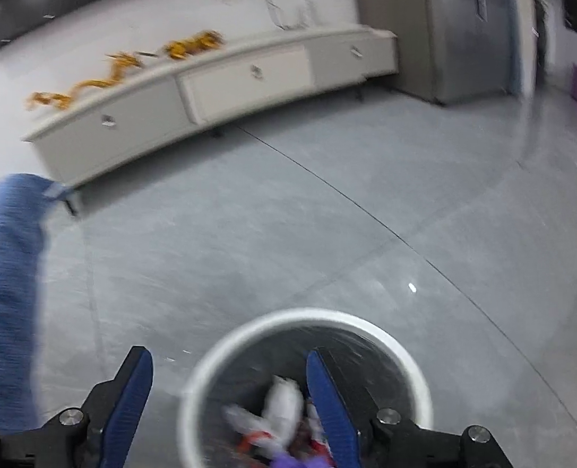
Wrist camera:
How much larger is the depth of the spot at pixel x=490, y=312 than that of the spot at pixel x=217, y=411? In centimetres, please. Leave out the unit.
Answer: 30.2
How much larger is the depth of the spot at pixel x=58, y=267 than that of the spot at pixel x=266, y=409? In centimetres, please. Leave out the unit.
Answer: 50.4
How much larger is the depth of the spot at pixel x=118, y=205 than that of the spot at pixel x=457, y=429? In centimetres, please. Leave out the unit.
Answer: 66.9
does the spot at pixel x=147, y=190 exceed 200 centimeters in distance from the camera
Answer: no
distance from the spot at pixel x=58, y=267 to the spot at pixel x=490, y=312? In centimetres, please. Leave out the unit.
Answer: 126.9
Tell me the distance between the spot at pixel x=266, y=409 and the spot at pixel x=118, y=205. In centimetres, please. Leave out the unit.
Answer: 101.9
